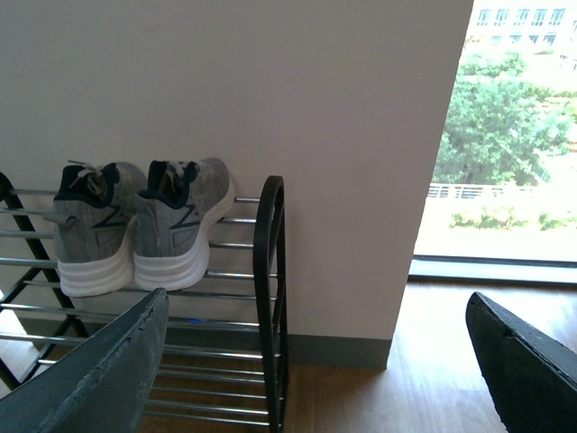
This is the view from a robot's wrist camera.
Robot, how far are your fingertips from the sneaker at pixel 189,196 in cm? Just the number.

31.4

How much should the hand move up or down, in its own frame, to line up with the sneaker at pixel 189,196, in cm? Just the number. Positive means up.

-10.2

